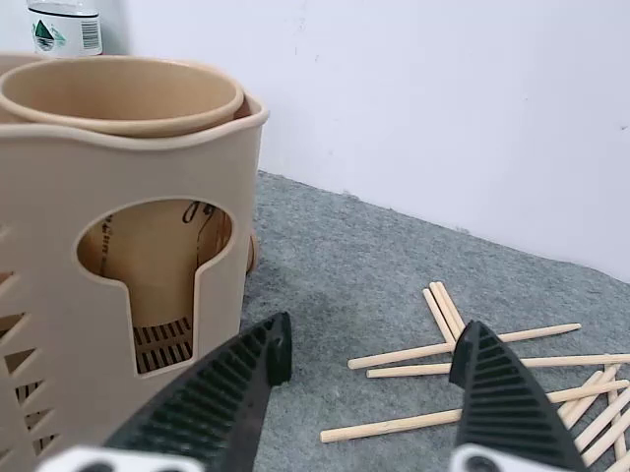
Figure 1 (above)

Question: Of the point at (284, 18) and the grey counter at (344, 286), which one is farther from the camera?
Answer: the point at (284, 18)

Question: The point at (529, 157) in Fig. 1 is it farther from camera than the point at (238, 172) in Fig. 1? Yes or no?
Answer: yes

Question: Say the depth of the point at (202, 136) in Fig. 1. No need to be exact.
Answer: about 0.13 m

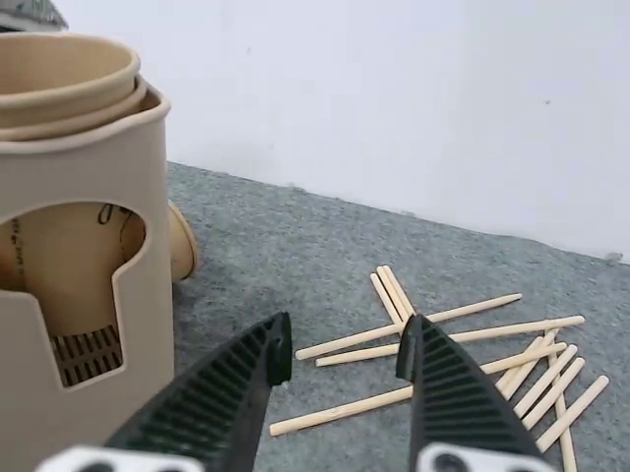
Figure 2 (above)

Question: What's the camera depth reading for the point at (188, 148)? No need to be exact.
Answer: about 0.50 m

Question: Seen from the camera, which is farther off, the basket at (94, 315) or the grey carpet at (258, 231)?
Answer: the grey carpet

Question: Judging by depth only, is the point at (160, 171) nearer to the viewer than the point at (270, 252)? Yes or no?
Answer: yes

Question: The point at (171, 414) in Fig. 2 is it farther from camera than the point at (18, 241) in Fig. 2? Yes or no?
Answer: no

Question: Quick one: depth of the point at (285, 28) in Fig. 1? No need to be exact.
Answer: about 0.43 m

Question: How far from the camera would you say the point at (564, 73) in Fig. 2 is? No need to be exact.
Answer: about 0.37 m

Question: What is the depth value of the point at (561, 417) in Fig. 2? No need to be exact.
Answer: about 0.25 m

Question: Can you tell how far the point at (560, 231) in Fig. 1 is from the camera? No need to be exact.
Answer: about 0.43 m

